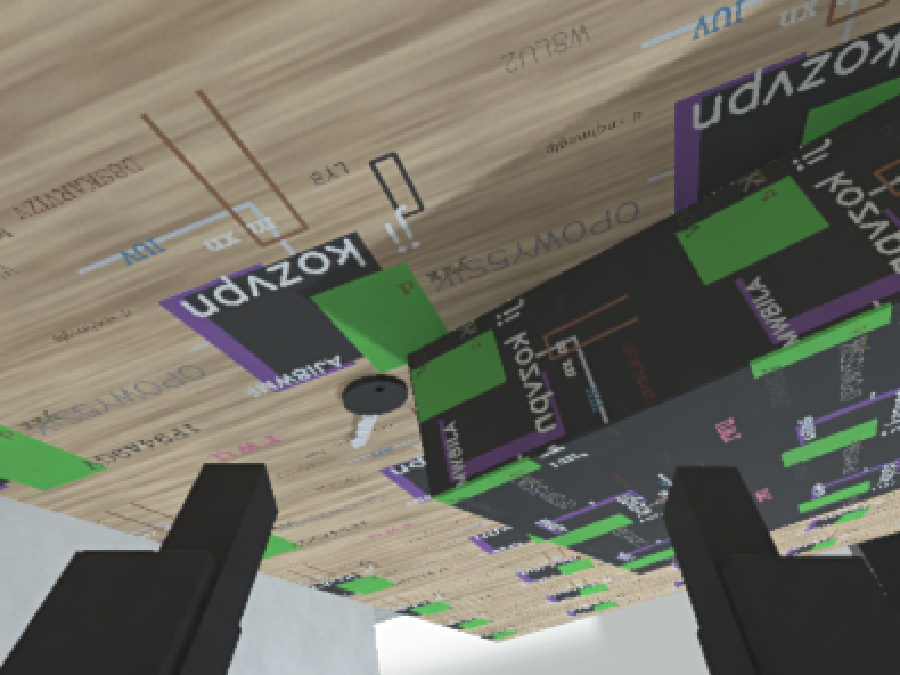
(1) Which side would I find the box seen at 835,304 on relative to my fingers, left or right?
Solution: Right.
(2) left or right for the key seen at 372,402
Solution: Left.
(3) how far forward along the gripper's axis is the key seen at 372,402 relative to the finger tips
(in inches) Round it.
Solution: Approx. 4 in.
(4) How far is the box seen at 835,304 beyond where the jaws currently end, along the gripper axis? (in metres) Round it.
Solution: Approx. 0.04 m.
